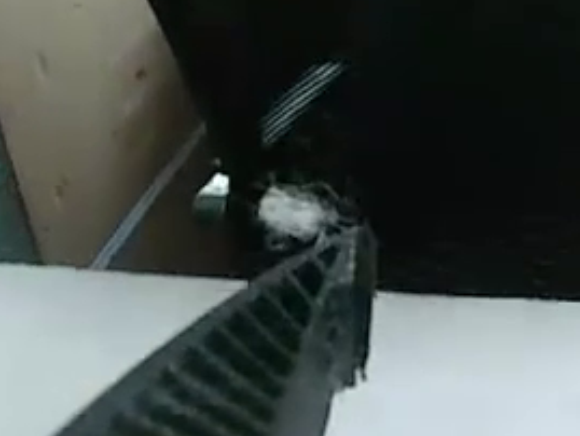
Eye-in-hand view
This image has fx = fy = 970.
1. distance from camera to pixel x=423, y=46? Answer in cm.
62.9cm
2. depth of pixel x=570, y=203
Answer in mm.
693mm
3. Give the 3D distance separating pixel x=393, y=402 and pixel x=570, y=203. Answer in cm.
25.6cm
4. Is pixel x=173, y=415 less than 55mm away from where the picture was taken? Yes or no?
no
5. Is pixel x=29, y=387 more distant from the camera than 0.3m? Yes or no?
yes
